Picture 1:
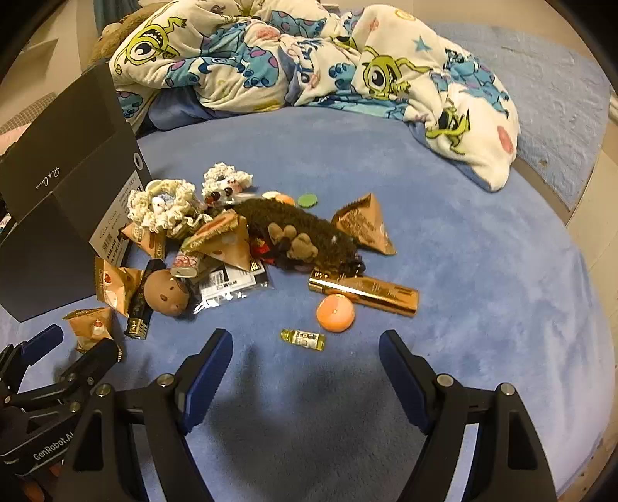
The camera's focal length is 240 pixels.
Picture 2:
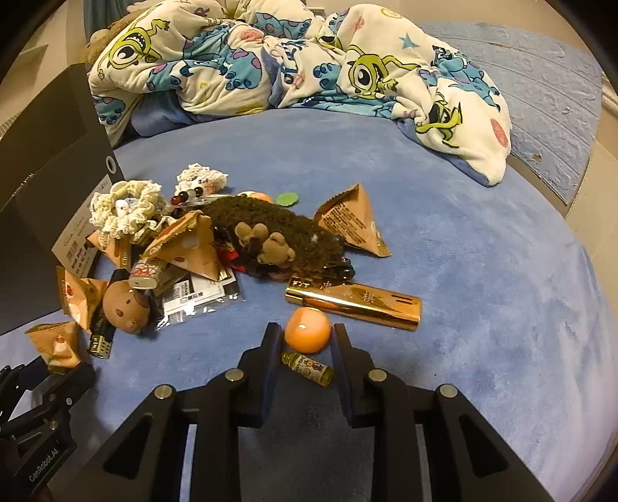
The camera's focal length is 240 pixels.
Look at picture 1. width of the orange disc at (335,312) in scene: 2.5 centimeters.
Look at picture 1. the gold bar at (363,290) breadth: 2.0 centimeters.
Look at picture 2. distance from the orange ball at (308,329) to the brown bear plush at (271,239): 5.0 centimeters.
